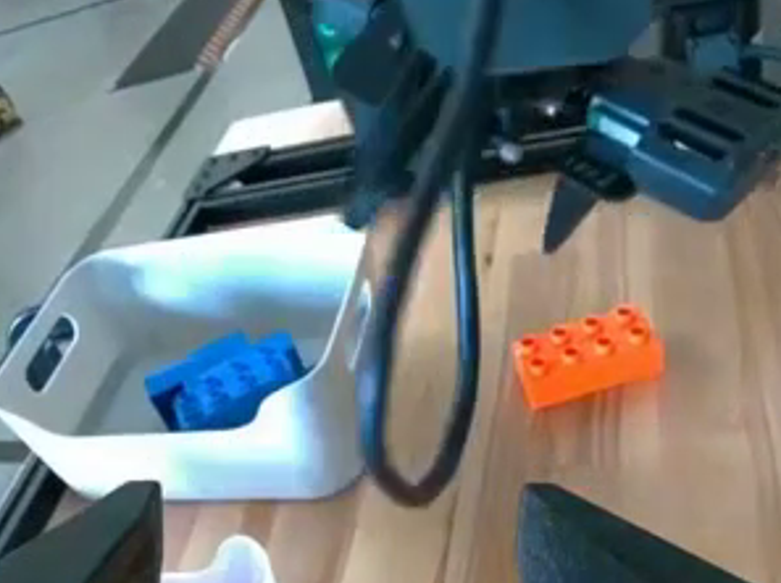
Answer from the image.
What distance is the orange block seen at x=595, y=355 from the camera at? 0.398 metres
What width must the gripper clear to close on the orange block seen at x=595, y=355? 0.034 metres
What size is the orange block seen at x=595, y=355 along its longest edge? 0.065 metres
